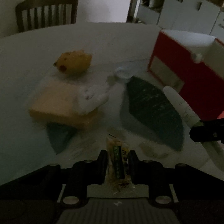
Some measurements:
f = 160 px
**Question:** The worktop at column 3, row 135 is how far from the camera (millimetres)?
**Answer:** 212 mm

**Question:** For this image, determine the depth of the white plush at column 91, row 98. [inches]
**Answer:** 8.5 in

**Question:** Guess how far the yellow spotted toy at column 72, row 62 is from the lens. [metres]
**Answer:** 0.284 m

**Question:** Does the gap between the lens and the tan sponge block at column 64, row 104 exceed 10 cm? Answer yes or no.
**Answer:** yes

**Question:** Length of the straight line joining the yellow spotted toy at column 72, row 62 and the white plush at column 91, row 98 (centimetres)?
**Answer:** 11.2 cm

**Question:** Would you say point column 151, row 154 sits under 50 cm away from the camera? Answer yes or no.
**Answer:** yes

